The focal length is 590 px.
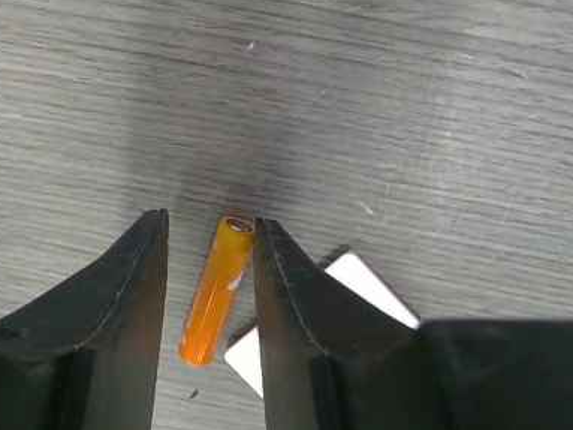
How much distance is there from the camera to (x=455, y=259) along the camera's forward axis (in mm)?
165

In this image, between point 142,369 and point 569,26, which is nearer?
point 142,369

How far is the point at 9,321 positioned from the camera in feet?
0.260

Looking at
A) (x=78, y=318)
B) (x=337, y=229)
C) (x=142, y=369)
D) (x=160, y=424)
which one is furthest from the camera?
(x=160, y=424)

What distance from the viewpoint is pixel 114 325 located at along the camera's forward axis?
8.0 cm

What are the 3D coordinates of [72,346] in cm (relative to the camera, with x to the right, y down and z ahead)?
(-2.5, 1.6, 6.9)

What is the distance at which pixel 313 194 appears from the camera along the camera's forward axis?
0.157 metres

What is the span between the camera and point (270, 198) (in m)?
0.157

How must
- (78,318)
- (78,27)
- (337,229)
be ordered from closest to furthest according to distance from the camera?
(78,318), (78,27), (337,229)

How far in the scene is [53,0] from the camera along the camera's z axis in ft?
0.445

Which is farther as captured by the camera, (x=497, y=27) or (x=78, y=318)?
(x=497, y=27)

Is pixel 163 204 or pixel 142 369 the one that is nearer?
pixel 142 369

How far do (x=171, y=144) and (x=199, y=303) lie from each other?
0.146 ft

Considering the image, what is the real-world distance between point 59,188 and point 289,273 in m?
0.081

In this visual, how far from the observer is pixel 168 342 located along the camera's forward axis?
0.173m

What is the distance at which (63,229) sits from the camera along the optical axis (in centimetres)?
15.9

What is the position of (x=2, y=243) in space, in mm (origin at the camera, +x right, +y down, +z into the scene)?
(-81, 8, 160)

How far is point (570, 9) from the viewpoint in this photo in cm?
14.1

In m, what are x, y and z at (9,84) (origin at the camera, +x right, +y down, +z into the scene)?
(-0.072, -0.034, 0.143)

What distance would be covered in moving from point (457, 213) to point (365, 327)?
0.085 metres

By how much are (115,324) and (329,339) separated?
2.9cm

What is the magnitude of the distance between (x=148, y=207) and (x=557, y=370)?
132 mm

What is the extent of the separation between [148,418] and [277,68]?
8.5 cm
